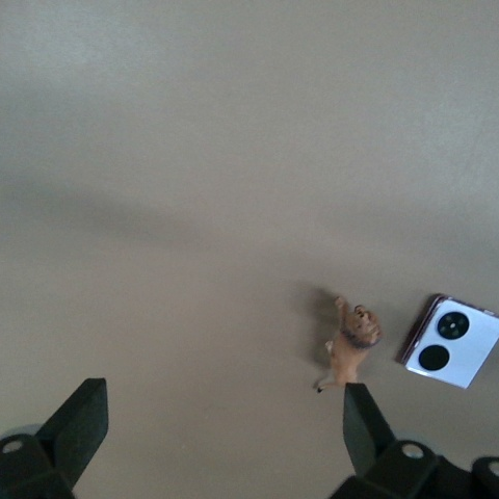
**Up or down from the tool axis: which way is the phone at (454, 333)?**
down

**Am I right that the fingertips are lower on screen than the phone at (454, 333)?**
yes

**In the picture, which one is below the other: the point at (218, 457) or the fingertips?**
the point at (218, 457)

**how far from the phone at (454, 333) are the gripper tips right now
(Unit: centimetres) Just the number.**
31.8

